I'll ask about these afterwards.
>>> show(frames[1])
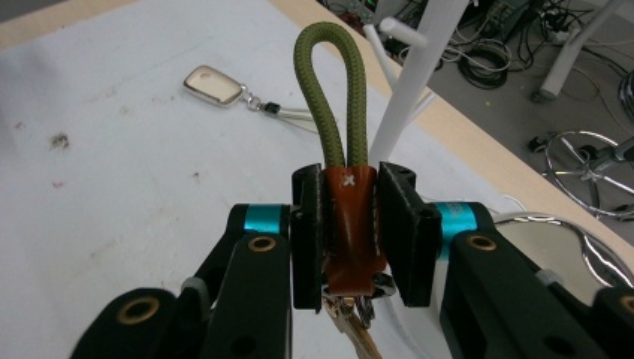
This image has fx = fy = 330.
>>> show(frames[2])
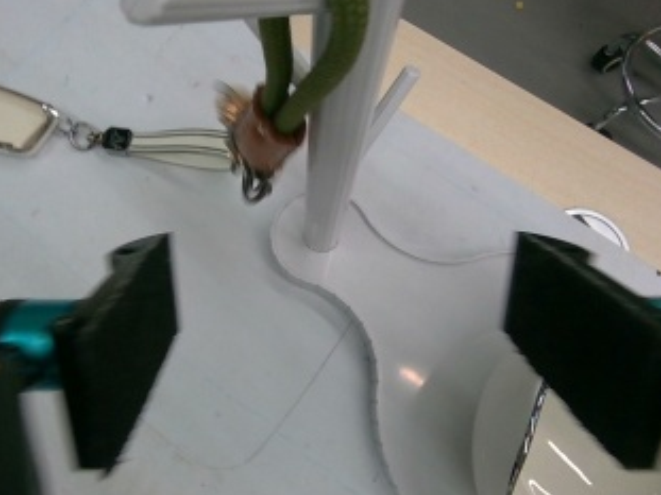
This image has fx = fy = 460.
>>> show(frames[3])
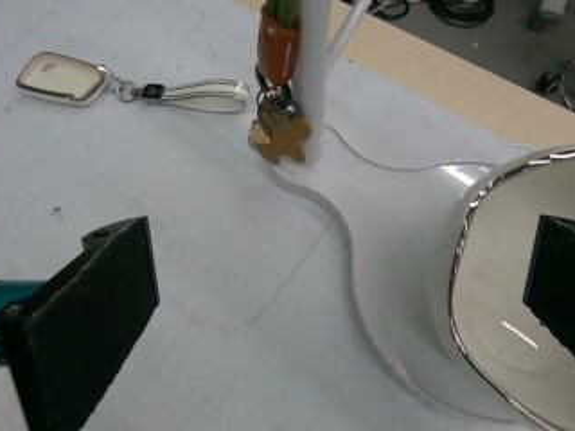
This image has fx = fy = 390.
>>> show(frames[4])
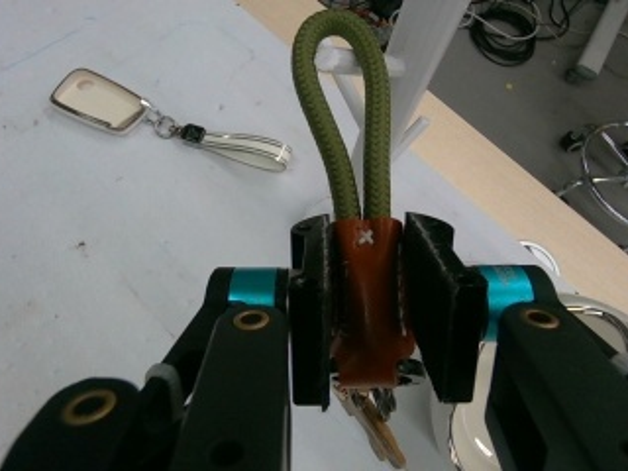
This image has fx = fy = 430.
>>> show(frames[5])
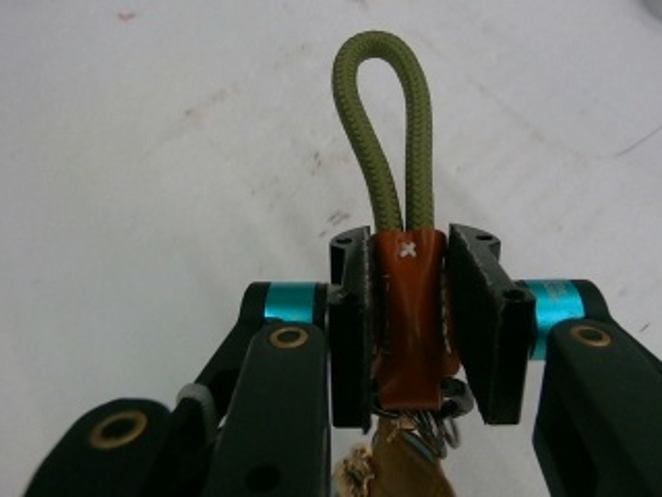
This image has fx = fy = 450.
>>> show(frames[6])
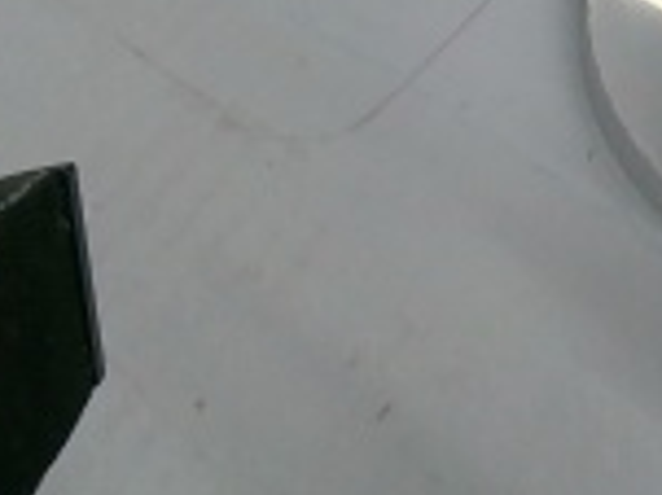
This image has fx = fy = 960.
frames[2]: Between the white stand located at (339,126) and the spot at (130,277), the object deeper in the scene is the white stand located at (339,126).
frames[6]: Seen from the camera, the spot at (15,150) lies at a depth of 277 millimeters.
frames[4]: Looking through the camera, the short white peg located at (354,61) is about 122 millimeters away.
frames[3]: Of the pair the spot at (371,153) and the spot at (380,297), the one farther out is the spot at (371,153).
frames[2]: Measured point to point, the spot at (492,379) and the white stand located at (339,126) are 129 millimeters apart.
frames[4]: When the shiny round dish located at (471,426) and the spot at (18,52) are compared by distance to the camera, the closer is the shiny round dish located at (471,426).
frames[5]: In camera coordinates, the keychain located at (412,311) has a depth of 92 millimeters.
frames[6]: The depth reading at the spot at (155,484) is 232 millimeters.
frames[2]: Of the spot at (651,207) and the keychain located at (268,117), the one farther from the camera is the spot at (651,207).
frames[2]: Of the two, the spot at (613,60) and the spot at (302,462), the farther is the spot at (613,60).
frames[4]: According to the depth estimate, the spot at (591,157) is 1150 millimeters from the camera.
